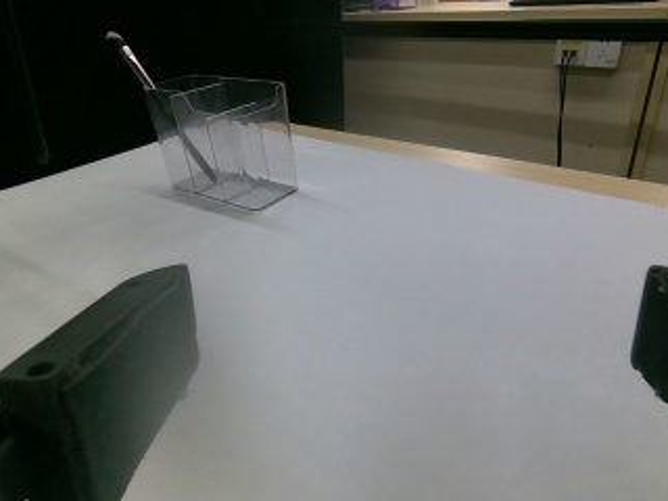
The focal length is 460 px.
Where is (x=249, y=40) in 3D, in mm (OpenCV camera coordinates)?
(-200, -504, 1105)

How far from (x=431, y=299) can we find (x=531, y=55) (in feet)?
4.35

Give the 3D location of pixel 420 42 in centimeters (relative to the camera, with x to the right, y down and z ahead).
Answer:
(29.7, -70.7, 151.7)

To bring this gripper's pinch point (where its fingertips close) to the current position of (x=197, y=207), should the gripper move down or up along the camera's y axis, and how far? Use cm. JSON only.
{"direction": "up", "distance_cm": 4.6}

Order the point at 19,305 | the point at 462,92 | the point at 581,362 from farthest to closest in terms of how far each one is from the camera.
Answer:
1. the point at 462,92
2. the point at 19,305
3. the point at 581,362

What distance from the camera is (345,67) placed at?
5.722 feet

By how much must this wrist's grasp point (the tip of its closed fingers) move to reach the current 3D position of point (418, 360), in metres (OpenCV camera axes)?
(0.026, 0.051, 0.124)

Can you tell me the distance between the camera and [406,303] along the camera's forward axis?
10.94 inches

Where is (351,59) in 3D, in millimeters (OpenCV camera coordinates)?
(71, -722, 1710)

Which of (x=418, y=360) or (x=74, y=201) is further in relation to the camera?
(x=74, y=201)

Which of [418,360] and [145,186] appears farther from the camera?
[145,186]

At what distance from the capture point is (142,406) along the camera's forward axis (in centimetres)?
7.3

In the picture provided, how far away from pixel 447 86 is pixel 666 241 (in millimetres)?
1351

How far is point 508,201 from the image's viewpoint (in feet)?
1.25

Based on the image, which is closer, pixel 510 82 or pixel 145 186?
pixel 145 186

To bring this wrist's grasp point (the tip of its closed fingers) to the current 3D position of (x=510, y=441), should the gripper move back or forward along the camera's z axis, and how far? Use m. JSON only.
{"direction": "forward", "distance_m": 0.077}

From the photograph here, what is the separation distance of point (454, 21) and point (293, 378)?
3.596 feet

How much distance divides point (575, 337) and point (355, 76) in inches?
65.34

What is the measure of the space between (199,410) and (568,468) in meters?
0.17

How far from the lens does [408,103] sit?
1.65m

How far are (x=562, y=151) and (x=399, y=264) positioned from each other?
4.325 feet

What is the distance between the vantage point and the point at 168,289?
3.18 inches

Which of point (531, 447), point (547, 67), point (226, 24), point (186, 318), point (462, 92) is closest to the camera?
point (186, 318)

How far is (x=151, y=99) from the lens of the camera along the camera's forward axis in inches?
16.72

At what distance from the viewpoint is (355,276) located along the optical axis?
30.9 cm

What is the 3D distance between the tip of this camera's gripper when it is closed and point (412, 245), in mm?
228

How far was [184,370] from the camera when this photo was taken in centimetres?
8.6
